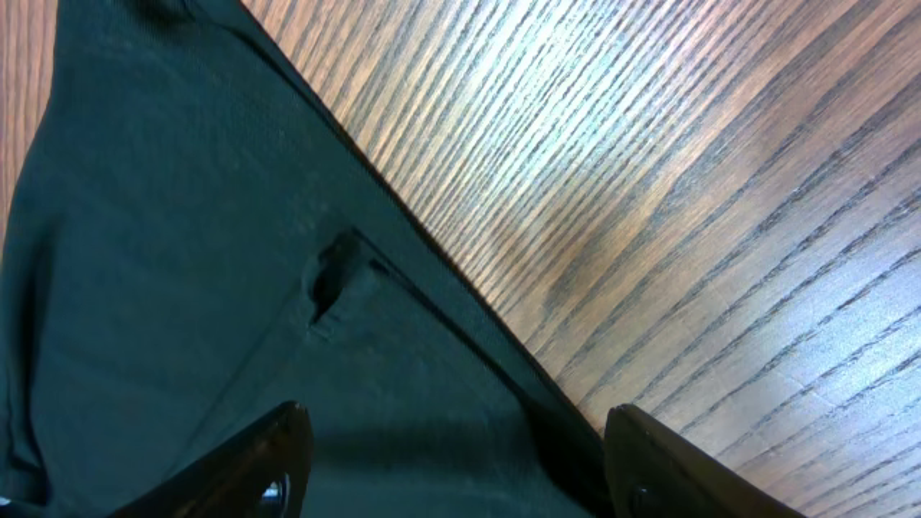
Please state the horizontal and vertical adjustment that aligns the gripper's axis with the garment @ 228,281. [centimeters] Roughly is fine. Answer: You'd move 11 centimeters left and 3 centimeters down.
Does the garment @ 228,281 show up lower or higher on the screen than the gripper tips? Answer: In the picture, the garment @ 228,281 appears higher than the gripper tips.
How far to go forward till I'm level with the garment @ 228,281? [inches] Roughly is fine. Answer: 5 inches forward.
